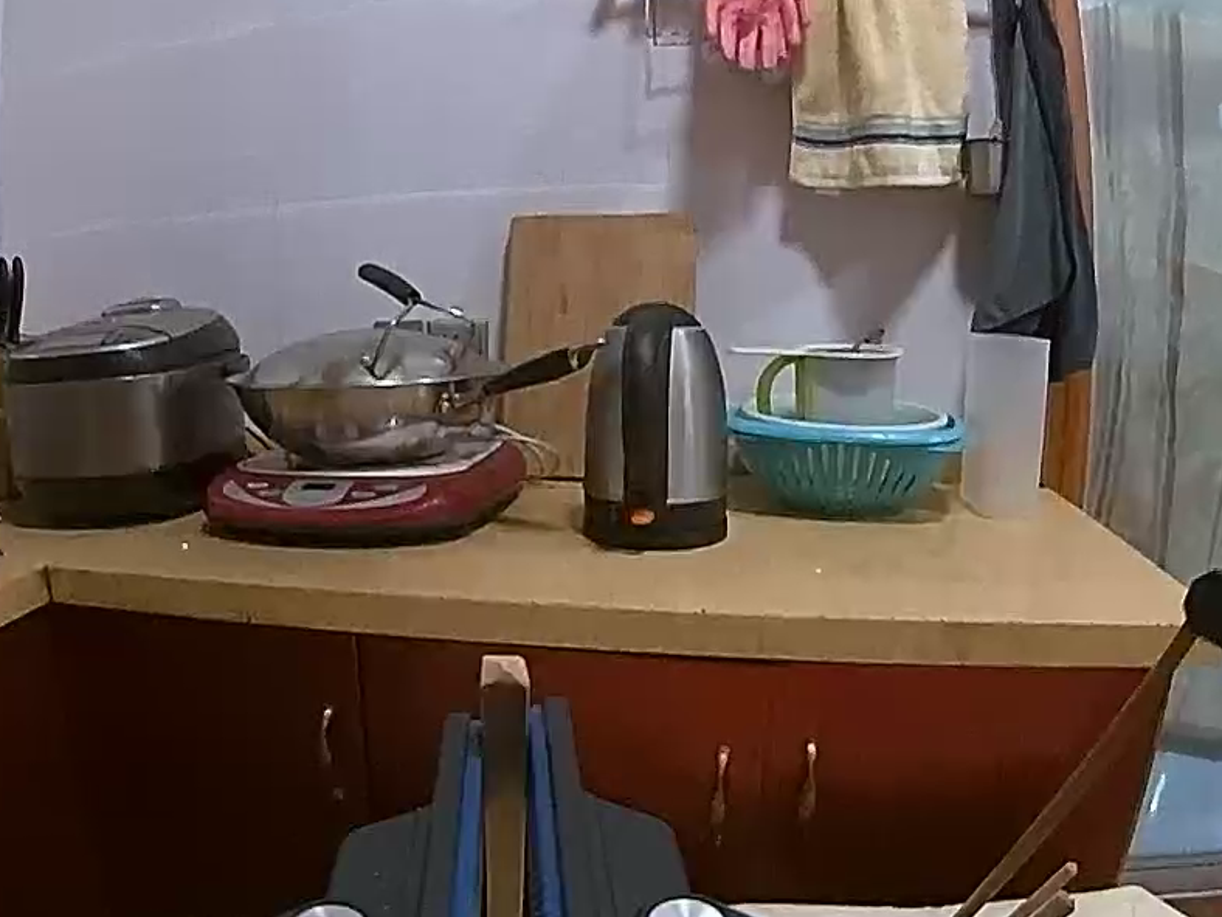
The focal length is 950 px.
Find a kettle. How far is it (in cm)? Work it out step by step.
Position in the image: (656, 455)
Edge pixels: (586, 425), (724, 425)
Size in pixels = 724 - 586 = 138 px
Real size ≈ 13.6 cm
Depth = focal length × real size / size in pixels = 950 × 13.6 / 138 = 93.6 cm
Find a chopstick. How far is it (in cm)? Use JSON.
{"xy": [1053, 889], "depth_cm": 31.3}
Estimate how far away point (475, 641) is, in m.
0.794
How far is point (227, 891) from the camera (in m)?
0.945
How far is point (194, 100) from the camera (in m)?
1.352
